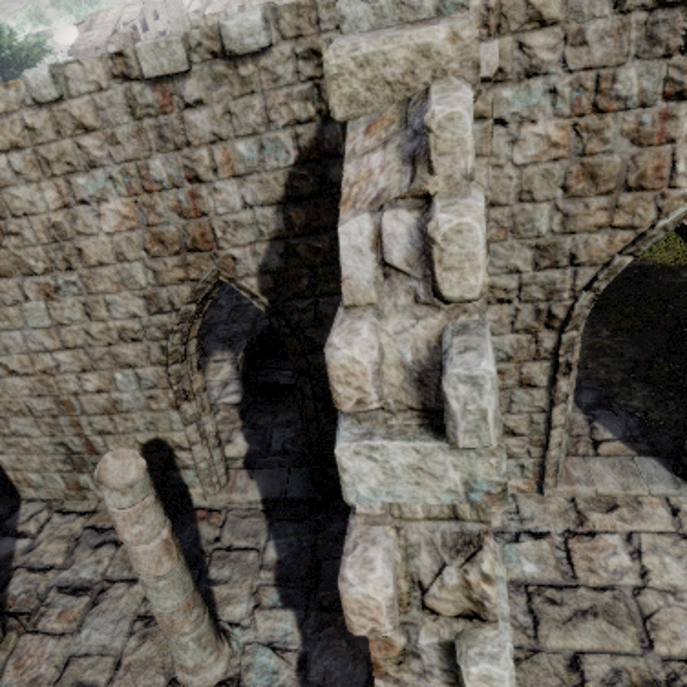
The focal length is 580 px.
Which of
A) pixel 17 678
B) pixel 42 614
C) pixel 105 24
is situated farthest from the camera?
pixel 105 24

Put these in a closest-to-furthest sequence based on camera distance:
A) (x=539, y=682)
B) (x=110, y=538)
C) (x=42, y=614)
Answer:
(x=539, y=682)
(x=42, y=614)
(x=110, y=538)

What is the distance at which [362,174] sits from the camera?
9.61 ft

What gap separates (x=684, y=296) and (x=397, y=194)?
12.1 m

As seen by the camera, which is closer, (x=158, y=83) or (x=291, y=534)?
(x=158, y=83)

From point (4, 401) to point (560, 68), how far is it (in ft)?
29.6

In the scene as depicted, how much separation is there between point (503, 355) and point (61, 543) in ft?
25.1

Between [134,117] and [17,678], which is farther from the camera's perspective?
[17,678]

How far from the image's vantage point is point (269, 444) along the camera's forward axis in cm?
1080

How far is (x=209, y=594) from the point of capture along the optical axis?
814 cm

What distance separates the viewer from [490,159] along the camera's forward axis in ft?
20.3

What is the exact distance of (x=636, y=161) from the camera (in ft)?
20.8

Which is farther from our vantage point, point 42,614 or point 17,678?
point 42,614

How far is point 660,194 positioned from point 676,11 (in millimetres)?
1689

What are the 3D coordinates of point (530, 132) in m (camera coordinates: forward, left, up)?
(6.26, -1.86, 2.16)

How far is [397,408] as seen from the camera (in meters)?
2.77

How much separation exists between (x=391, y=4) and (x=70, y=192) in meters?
5.25

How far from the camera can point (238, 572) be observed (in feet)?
27.6

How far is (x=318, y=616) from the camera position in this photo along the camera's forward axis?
772cm

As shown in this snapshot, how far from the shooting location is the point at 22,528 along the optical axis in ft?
31.8

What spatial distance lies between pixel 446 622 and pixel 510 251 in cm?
497

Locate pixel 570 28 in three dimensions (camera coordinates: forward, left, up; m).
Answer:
(5.79, -2.08, 2.96)

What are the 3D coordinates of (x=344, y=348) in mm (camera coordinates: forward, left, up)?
(2592, 12, -18)
